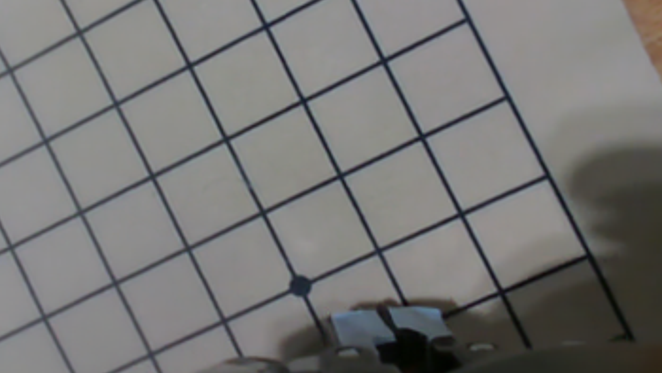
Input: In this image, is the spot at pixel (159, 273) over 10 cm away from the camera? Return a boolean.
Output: True
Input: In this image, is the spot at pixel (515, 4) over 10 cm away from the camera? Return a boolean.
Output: True
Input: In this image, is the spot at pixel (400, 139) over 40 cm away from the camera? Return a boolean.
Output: False
